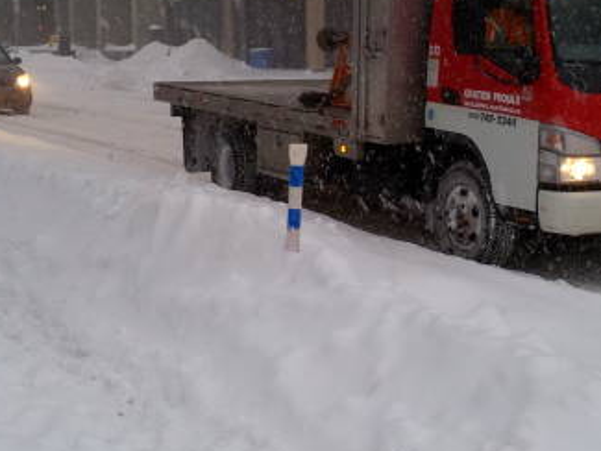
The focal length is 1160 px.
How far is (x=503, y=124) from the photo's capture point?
27.5 ft

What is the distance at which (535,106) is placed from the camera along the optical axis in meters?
8.06

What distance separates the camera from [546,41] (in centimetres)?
804

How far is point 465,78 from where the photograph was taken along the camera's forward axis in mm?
8798

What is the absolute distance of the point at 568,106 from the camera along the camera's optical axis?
311 inches

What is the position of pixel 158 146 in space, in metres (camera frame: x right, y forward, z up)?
(-2.11, 17.26, 1.17)

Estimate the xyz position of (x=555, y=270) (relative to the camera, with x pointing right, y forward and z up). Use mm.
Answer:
(1986, 9094, -348)

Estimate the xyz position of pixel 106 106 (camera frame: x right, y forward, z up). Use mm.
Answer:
(-4197, 25089, 2587)

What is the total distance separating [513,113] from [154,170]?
20.9 ft

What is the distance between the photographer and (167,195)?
878cm

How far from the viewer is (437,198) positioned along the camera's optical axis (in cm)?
939

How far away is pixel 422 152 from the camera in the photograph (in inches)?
377

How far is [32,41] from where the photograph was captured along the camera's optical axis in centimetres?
6690
